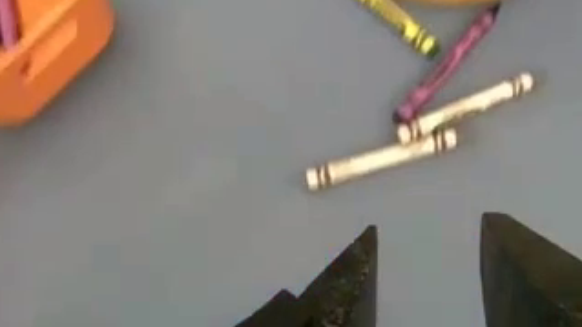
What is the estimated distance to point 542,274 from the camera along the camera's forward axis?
0.076 metres

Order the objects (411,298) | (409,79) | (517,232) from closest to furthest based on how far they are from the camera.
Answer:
(517,232) → (411,298) → (409,79)

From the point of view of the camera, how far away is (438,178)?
0.292m

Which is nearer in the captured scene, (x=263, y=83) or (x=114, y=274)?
(x=114, y=274)

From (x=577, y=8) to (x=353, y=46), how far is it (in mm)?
131

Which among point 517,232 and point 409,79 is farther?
point 409,79

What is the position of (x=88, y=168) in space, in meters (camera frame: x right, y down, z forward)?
(-0.097, 0.002, 0.300)

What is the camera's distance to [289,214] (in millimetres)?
290

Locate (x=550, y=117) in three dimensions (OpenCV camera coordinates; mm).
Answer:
(137, -24, 298)

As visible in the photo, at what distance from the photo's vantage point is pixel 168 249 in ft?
0.944

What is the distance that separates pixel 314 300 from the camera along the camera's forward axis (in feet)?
0.237

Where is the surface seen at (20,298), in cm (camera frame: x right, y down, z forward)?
(-12.1, 6.1, 28.4)

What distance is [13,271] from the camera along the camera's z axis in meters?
0.288

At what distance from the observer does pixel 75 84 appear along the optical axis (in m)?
0.313

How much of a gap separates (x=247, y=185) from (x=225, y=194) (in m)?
0.011

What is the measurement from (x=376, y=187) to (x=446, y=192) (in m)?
0.035

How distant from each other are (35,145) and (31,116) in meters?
0.015

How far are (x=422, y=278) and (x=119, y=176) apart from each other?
0.507ft

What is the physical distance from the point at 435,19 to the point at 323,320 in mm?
280

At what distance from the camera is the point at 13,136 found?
307 mm

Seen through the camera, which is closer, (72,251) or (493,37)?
(72,251)

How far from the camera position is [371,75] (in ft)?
1.013

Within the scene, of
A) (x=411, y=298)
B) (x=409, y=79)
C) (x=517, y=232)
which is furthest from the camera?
(x=409, y=79)
